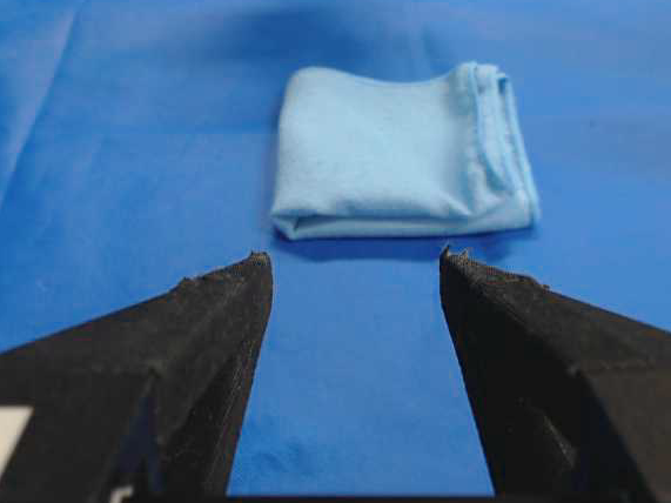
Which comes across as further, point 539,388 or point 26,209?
point 26,209

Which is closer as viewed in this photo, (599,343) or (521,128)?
(599,343)

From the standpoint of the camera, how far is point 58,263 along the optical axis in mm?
411

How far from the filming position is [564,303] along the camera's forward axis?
0.110 metres

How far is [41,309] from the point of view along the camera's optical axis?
1.273 ft

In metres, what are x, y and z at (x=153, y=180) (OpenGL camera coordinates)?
(-0.113, 0.044, -0.462)

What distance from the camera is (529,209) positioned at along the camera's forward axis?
16.57 inches

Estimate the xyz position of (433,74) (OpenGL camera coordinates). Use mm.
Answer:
(72, 130, -551)

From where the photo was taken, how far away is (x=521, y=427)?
117mm

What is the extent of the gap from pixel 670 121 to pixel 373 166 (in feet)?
0.711

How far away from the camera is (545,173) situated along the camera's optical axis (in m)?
0.466

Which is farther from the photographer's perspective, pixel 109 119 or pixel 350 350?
pixel 109 119

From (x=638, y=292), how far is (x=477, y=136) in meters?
0.130

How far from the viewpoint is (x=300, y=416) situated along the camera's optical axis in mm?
345

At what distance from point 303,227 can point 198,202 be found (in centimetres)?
7.1

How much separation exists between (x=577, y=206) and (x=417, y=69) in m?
0.175

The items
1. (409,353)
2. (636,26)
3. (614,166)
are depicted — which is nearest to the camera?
(409,353)

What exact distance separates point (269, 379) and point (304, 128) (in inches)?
6.84

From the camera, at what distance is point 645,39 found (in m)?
0.583

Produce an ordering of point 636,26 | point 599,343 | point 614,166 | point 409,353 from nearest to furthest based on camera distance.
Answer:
point 599,343
point 409,353
point 614,166
point 636,26

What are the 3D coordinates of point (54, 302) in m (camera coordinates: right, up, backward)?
(-0.148, -0.027, -0.392)

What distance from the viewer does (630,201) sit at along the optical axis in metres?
0.447

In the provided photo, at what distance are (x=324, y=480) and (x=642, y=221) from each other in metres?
0.243
